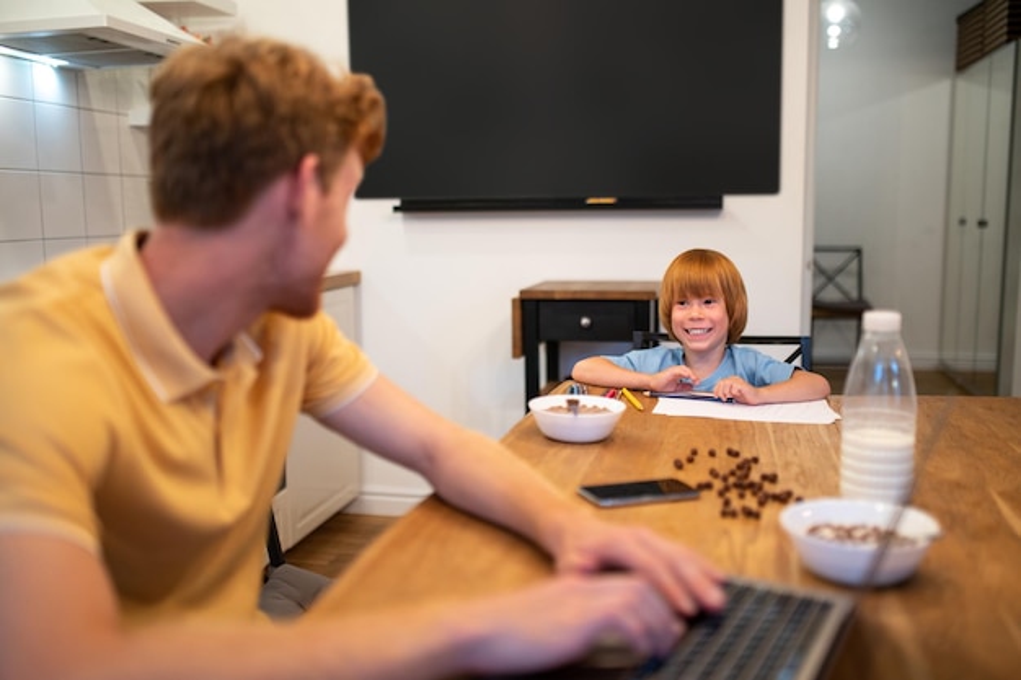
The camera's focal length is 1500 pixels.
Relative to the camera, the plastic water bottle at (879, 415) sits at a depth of 1.79 m.
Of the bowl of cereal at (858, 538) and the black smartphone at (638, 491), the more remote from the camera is the black smartphone.
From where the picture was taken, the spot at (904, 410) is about 1.79 m away.
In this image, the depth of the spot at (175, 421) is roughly 1.45 m.
